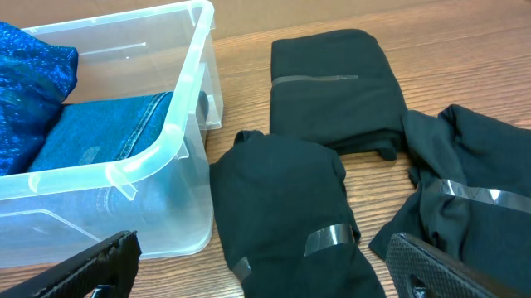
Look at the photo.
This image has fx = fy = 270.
Relative to the hand, does the glittery cloth at (x=37, y=63) fall on the left or right?
left
How deep is the glittery cloth at (x=37, y=63) relative to the fingertips, in the gripper's pointing direction, in cm?
24.0
Left of the end effector or right of it, where's the black cloth at (x=470, y=150)?
right
6 centimetres forward along the gripper axis — would that still leave it short of the black garment at (x=279, y=194)?
Yes.
